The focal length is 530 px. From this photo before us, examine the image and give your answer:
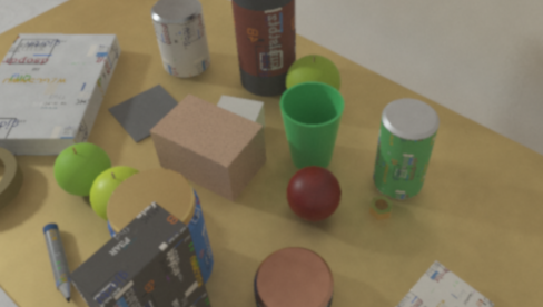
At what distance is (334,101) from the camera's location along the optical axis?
26.35 inches

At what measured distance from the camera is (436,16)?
2.623 feet

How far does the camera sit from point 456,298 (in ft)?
1.804

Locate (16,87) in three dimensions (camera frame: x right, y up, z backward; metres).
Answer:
(-0.366, 0.097, -0.791)

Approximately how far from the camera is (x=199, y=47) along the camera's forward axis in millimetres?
805

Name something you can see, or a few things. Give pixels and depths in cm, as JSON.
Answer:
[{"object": "ball", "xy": [314, 194], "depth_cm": 60.9}, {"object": "book", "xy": [43, 93], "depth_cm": 77.9}, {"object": "box", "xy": [148, 294], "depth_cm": 43.8}]

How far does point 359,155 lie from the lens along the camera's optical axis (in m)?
0.720

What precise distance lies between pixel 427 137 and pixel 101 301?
36.8cm

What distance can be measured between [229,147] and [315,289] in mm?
197

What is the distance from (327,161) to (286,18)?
0.202 m

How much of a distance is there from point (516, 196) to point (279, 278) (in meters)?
0.329

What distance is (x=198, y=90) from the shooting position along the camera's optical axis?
819 millimetres

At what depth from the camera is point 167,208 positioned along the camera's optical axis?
1.700 ft

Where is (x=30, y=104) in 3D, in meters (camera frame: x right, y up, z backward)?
(-0.335, 0.071, -0.766)

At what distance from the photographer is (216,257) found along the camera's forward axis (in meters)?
0.632
